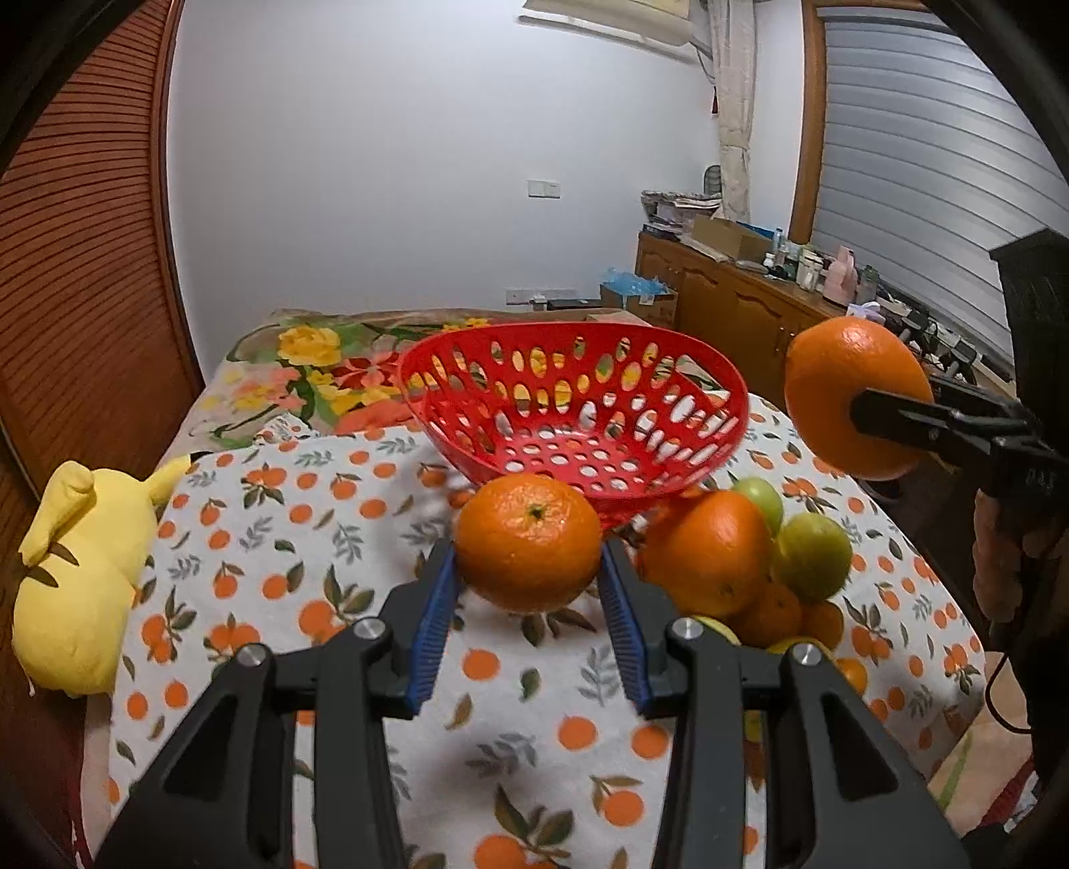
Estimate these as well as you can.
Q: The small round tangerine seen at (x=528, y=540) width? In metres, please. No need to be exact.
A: 0.04 m.
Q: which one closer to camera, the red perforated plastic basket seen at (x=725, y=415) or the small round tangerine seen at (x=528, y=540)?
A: The small round tangerine.
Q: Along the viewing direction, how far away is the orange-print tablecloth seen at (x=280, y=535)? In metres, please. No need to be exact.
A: 0.26 m.
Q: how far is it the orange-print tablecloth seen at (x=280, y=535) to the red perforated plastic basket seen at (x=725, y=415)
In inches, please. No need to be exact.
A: 14 in.
